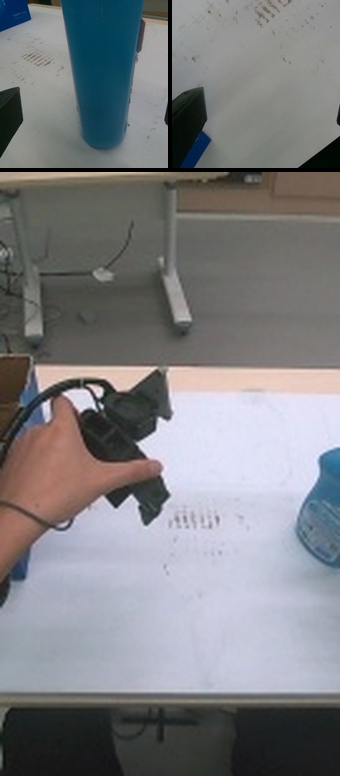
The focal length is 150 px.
Question: Find the real distance, not the image one, between the point at (x=45, y=130) and the point at (x=38, y=138). Use inches.
Answer: 0.5

Question: The point at (x=38, y=138) or the point at (x=23, y=13): which one is nearer the camera?
Answer: point at (x=38, y=138)

Question: distance camera the point at (x=159, y=93)
Use inches.
Answer: 8.5

Question: Please verify whether the lens is less than 4in from the point at (x=45, y=130).
Answer: No.

Question: Which of the point at (x=10, y=50) and the point at (x=78, y=159) is the camera farther from?
Answer: point at (x=10, y=50)

Question: Please tell me the depth of the point at (x=61, y=44) as seen from the camera. Use inches.
Answer: 13.9

